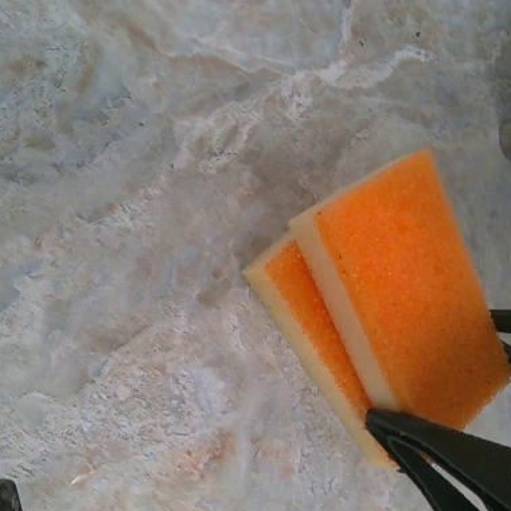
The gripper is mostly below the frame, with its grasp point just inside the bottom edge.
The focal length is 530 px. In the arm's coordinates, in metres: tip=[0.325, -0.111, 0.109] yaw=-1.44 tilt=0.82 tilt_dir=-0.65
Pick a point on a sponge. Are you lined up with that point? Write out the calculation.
Sponge: at (382, 245)
Going straight down, the gripper lands at: (90, 441)
Error right in the picture ≈ 0.097 m
Error up in the picture ≈ 0.071 m
Picture right, in the arm's axes = (cos(yaw), sin(yaw)) = (cos(-1.44), sin(-1.44)) = (0.130, -0.991)
Picture up, in the arm's axes = (-sin(yaw), cos(yaw)) = (0.991, 0.130)
Move = error right × picture right + error up × picture up = 0.097 × (0.130, -0.991) + 0.071 × (0.991, 0.130) = (0.083, -0.087) m
Goal = tip + move = (0.325, -0.111) + (0.083, -0.087) = (0.408, -0.198) m
Length of the move = √(0.083² + (-0.087)²) = 0.120 m
Lined up (within 0.02 m)? 0.120 ≥ 0.02, so no
